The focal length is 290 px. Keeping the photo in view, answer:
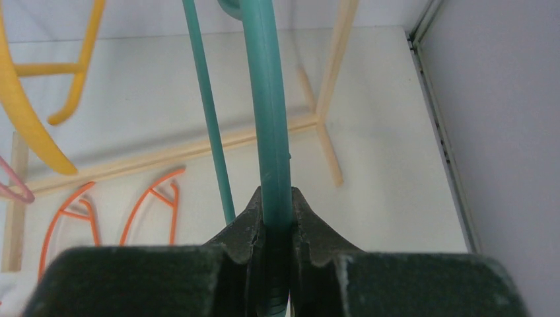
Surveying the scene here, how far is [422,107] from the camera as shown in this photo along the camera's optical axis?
0.613 meters

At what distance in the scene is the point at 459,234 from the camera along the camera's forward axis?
0.516 m

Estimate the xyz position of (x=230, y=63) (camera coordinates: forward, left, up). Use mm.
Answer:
(655, 121, 220)

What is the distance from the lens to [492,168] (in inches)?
19.87

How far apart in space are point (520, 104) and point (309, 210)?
19.99 inches

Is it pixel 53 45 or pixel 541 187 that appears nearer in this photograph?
pixel 541 187

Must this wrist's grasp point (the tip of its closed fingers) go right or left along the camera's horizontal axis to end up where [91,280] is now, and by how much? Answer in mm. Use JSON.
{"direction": "left", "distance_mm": 20}

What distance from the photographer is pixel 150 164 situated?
56.0 cm

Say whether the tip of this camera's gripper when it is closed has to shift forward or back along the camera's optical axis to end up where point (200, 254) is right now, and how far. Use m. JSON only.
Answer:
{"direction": "back", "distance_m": 0.116}

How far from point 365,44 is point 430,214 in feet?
1.349

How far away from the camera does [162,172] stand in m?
0.559

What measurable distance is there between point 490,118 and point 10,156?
3.032 feet

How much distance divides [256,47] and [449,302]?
0.072 metres

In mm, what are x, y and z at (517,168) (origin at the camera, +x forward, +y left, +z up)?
(456, -380, -16)

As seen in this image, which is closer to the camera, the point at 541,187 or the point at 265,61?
the point at 265,61

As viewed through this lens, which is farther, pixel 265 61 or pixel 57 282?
pixel 265 61

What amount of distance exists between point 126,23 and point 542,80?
0.792m

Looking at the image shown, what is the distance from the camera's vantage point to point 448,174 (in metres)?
0.565

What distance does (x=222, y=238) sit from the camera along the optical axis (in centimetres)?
8.2

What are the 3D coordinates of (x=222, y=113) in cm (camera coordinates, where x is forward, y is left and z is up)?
(60.7, 12.8, 9.7)

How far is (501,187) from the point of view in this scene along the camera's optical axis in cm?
49.0

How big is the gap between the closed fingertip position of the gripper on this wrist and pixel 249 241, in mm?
72

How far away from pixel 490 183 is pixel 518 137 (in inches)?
3.94

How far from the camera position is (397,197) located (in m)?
0.540

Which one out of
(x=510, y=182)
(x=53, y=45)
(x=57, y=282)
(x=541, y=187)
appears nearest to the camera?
(x=57, y=282)

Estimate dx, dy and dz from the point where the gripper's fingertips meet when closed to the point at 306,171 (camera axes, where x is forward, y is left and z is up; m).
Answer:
(0.409, -0.049, -0.008)

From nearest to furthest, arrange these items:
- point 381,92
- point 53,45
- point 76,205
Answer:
point 76,205 → point 381,92 → point 53,45
